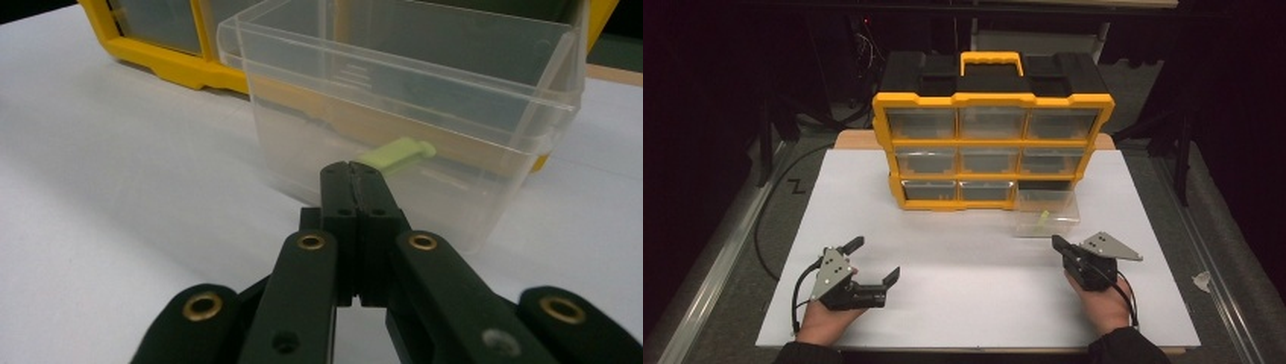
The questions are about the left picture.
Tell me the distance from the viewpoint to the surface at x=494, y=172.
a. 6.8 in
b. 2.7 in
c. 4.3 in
c.
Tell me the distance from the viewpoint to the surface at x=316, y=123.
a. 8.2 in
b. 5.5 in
b.
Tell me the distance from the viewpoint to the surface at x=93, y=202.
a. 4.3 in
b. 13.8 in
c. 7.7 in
c.
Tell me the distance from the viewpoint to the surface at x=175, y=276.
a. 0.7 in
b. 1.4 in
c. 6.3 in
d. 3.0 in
c.
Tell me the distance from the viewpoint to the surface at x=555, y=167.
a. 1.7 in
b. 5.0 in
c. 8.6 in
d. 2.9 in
c.
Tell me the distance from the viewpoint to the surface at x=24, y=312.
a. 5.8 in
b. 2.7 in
a.
